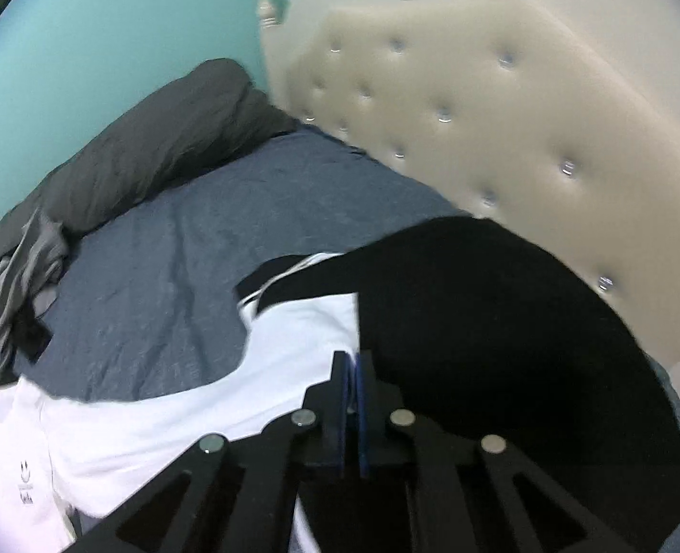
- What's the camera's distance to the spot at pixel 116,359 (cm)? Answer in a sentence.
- The estimated depth of the spot at pixel 116,359 from the camera is 32.4 centimeters.
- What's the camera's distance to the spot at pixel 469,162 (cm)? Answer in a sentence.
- The estimated depth of the spot at pixel 469,162 from the camera is 35.8 centimeters.
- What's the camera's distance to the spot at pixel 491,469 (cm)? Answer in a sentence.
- The estimated depth of the spot at pixel 491,469 from the camera is 5.3 centimeters.
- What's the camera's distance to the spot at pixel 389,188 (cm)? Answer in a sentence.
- The estimated depth of the spot at pixel 389,188 from the camera is 48.3 centimeters.
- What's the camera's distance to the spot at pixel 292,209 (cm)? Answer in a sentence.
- The estimated depth of the spot at pixel 292,209 from the camera is 49.8 centimeters.
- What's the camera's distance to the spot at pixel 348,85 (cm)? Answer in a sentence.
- The estimated depth of the spot at pixel 348,85 from the camera is 50.1 centimeters.
